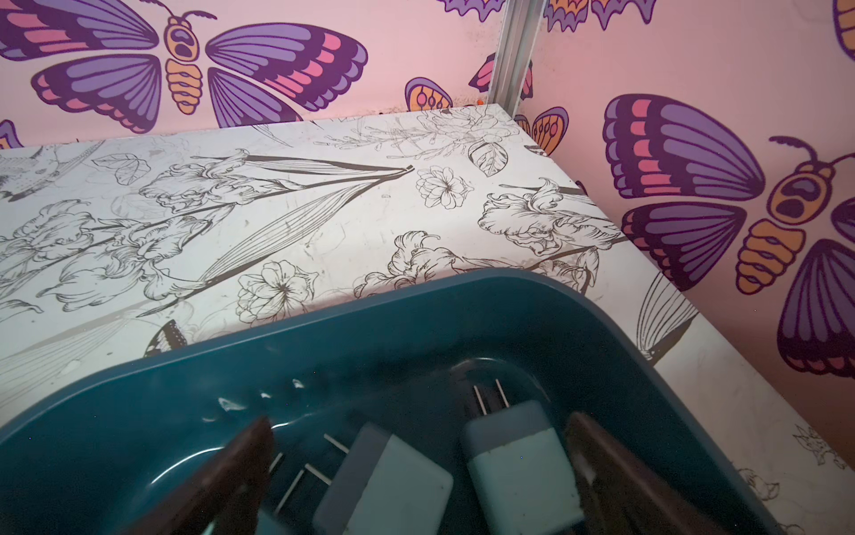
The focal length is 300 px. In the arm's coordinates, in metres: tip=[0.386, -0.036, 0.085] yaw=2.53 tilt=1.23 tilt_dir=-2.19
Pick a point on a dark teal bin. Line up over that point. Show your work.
Dark teal bin: at (375, 359)
Going straight down, the gripper lands at: (419, 471)
Offset right in the picture ~ -0.024 m
Offset up in the picture ~ 0.047 m
Picture right, in the arm's axes = (cos(yaw), sin(yaw)) = (cos(2.53), sin(2.53)) = (-0.819, 0.574)
Picture up, in the arm's axes = (-sin(yaw), cos(yaw)) = (-0.574, -0.819)
Move = offset right * picture right + offset up * picture up = -0.024 * (-0.819, 0.574) + 0.047 * (-0.574, -0.819) = (-0.007, -0.052) m
Target = tip + move = (0.386, -0.036) + (-0.007, -0.052) = (0.379, -0.088) m
Distance to move = sqrt((-0.007)**2 + (-0.052)**2) = 0.052 m
Lined up to begin with (within 0.02 m)? 0.052 >= 0.02, so no
